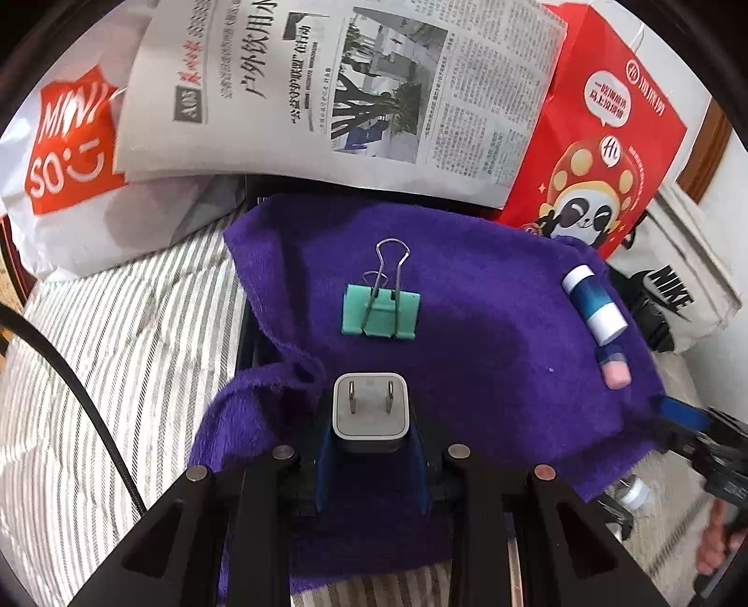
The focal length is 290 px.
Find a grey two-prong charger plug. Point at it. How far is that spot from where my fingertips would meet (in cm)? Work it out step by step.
Where the fingertips would meet: at (368, 398), depth ≈ 13.1 cm
Grey two-prong charger plug: at (370, 403), depth ≈ 9.8 cm
Ahead = object depth - fingertip depth = 9.8 - 13.1 = -3.3 cm
Right of the fingertips ≈ 0.1 cm
Down from the fingertips ≈ -0.7 cm
Distance = sqrt(ahead^2 + right^2 + down^2) = sqrt((-3.3)^2 + 0.1^2 + (-0.7)^2) = 3.4 cm
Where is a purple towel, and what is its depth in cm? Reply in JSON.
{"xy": [499, 359], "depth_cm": 17.2}
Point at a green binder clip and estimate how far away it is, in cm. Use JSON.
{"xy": [377, 310], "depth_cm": 15.6}
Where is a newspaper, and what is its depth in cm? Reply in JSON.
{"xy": [401, 95], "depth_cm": 13.4}
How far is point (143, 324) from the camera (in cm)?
14.1
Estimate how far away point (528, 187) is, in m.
0.202
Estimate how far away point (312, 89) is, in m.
0.118
